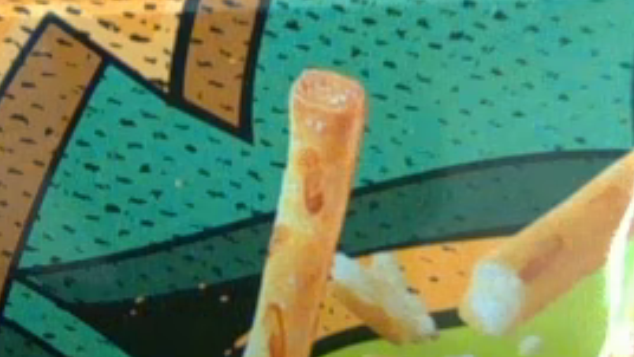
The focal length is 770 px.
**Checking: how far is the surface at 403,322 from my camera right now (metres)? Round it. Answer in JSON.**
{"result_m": 0.07}

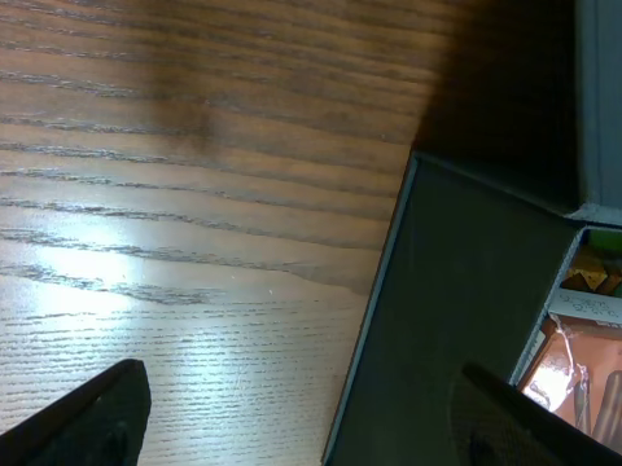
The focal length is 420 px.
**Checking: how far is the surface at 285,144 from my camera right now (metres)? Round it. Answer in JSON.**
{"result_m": 0.16}

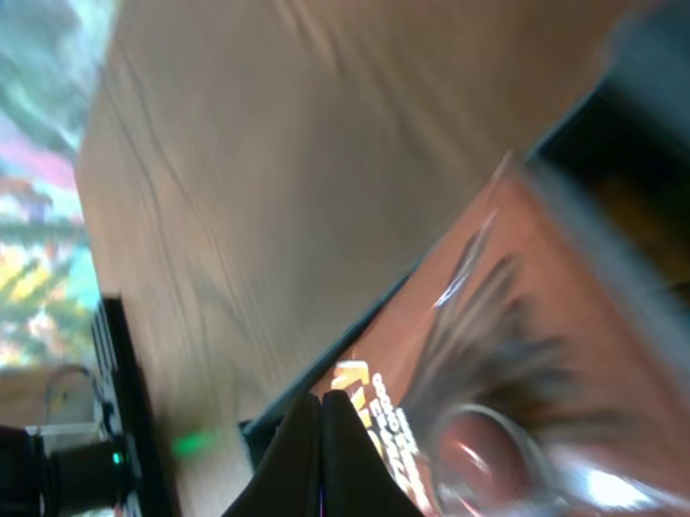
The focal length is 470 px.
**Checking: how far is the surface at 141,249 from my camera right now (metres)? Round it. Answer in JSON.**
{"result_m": 0.51}

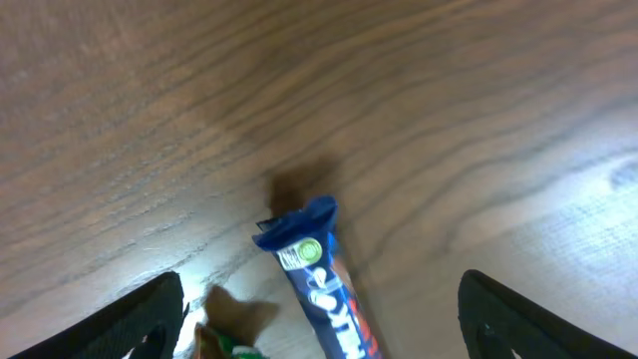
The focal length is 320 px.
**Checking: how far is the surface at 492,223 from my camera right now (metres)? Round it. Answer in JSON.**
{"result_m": 0.18}

